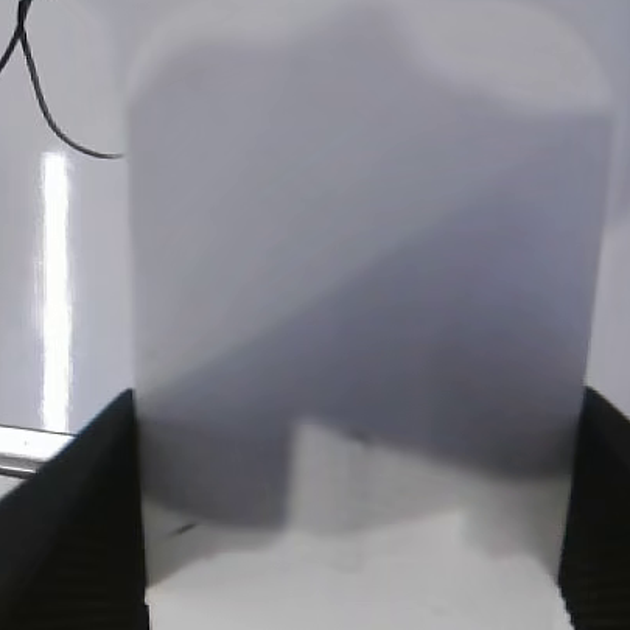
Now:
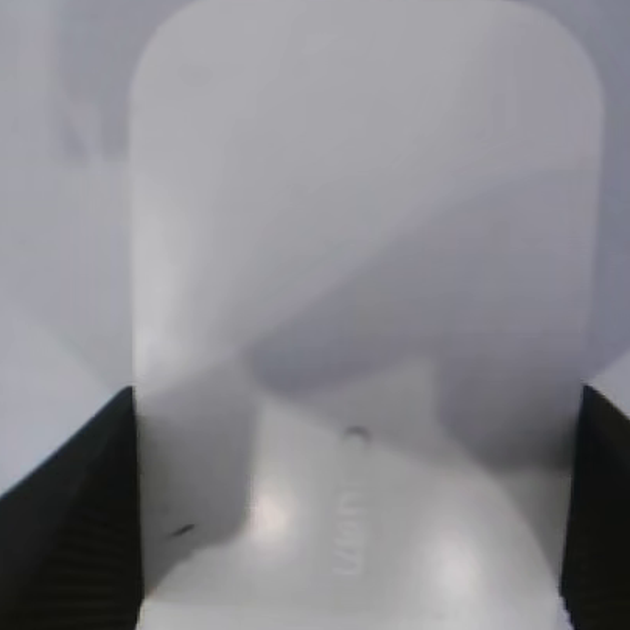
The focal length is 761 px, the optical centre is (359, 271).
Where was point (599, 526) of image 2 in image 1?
on the gripper
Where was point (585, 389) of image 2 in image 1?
on the gripper
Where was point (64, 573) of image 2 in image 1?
on the gripper
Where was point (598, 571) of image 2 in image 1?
on the gripper
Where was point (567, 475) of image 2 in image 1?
on the gripper
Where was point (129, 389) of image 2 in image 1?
on the gripper
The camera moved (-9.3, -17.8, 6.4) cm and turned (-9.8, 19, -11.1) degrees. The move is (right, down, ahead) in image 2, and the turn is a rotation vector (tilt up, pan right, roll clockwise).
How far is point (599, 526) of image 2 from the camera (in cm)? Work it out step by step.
Match in image 1: it moves with the camera, so can't triangulate
Depth by eye ~ 9.6 cm
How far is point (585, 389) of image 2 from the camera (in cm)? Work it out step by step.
Match in image 1: it moves with the camera, so can't triangulate
Depth by eye ~ 11.4 cm
